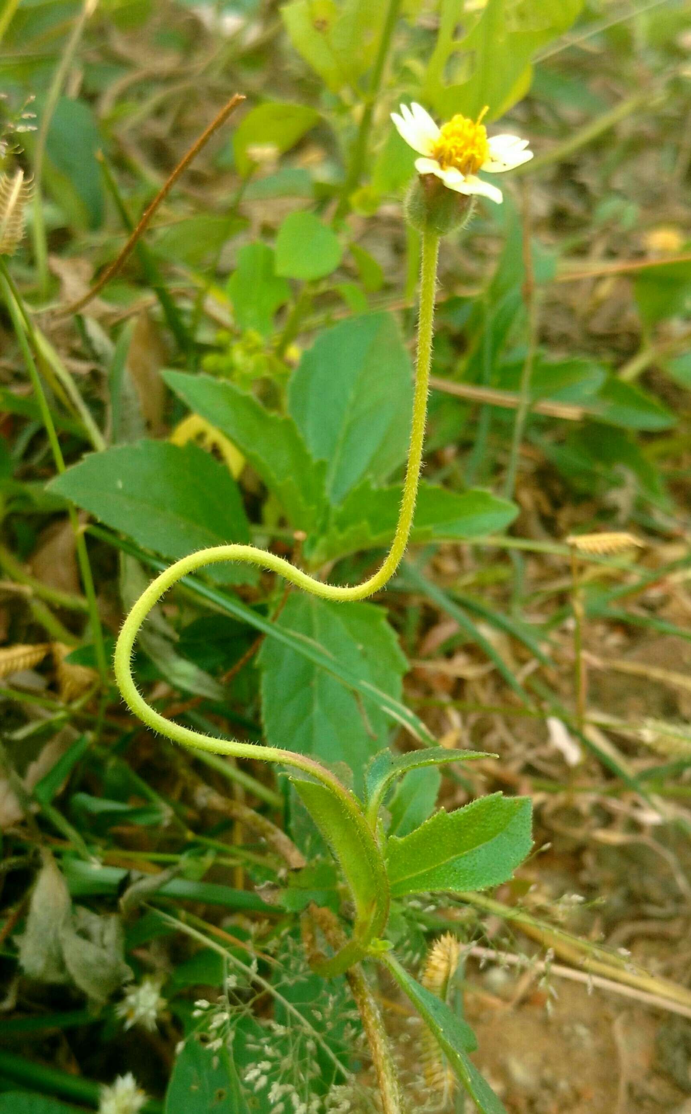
Going straight from the white flower at column 460, row 149 to the green leaf at column 288, row 641 covers 6.0 cm.
Measured from the camera, the yellowish grass spikelet at column 438, row 986 is 13.2 cm away.
Of the plant stem with hairs at column 322, row 591 and the green leaf at column 288, row 641, the camera is closer to the plant stem with hairs.
Seen from the camera, the white flower at column 460, row 149 lies at a depth of 12.7 cm.
Along the camera's viewing axis, the spot at pixel column 38, row 538 is 17.1 cm out.
The camera sees the spot at pixel column 328, row 700 at a depth of 14.9 cm.
In this image, the depth of the spot at pixel column 425, row 877 is roughly 12.3 cm.
